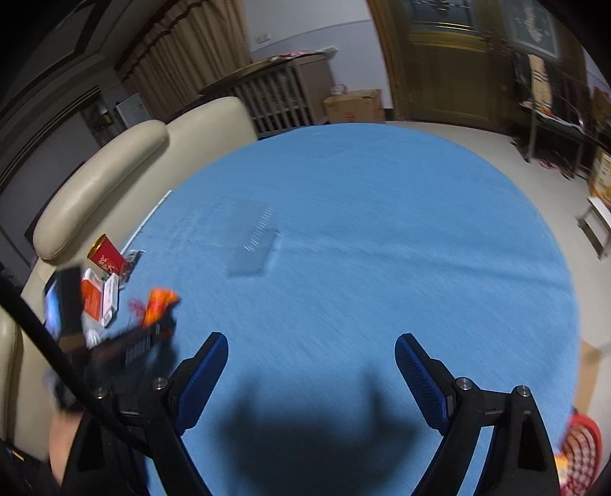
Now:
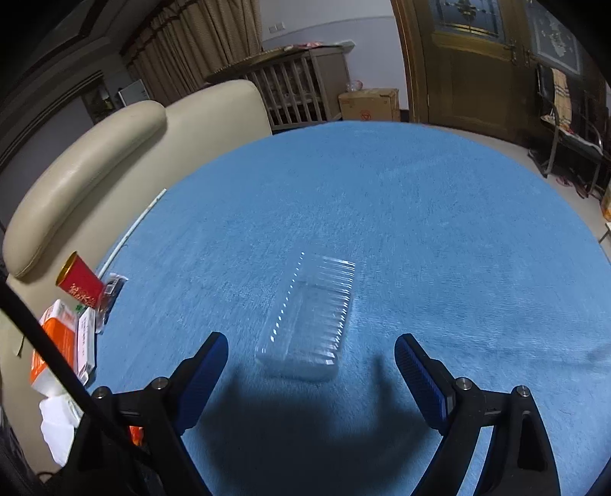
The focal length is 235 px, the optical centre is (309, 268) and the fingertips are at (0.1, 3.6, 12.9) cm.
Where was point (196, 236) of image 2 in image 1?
[199, 225]
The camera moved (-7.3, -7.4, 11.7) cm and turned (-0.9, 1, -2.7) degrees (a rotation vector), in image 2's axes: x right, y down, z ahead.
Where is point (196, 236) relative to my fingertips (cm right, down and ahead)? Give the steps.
In image 1: (199, 225)
Lens distortion: too large to triangulate
Depth ≈ 28.3 cm
Right of the camera ≈ -14.8 cm
Down from the camera ≈ -4.3 cm
Offset = (right, down, depth) - fingertips = (-14.8, -4.3, 28.3) - (0.1, 3.6, 12.9) = (-14.9, -7.9, 15.4) cm
Is that point where the fingertips would close? no
